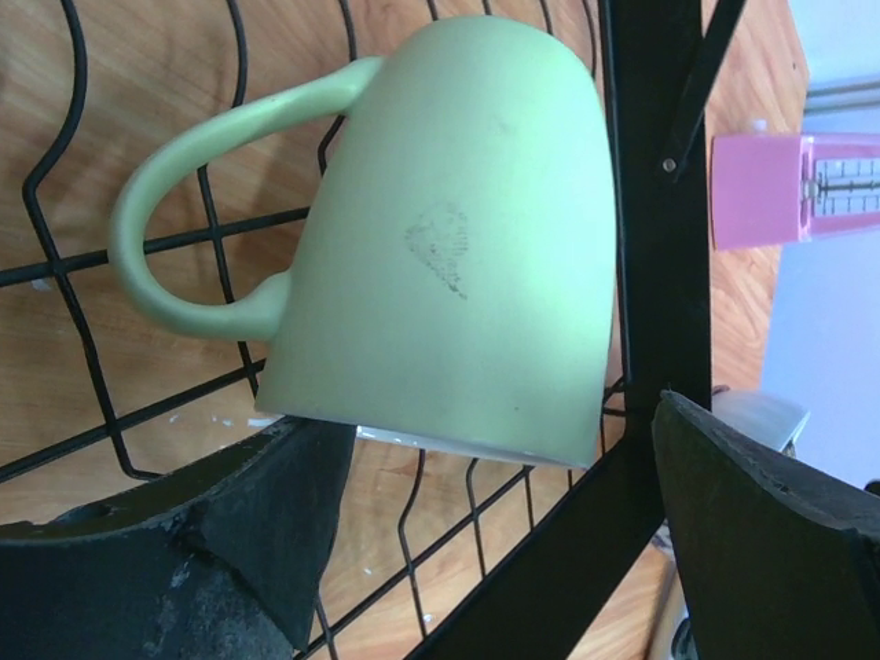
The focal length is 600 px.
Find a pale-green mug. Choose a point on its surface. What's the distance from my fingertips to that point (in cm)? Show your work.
Where the fingertips would meet: pixel (502, 405), depth ~ 14.9 cm
Pale-green mug: pixel (431, 316), depth ~ 11.9 cm
Ahead = object depth - fingertip depth = 11.9 - 14.9 = -3.0 cm
Right of the fingertips ~ -1.4 cm
Down from the fingertips ~ -2.1 cm
Straight-line distance = sqrt(ahead**2 + right**2 + down**2) = sqrt((-3.0)**2 + (-1.4)**2 + (-2.1)**2) = 3.9 cm
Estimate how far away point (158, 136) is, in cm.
15.5
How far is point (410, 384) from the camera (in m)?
0.116
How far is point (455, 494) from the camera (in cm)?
26.4
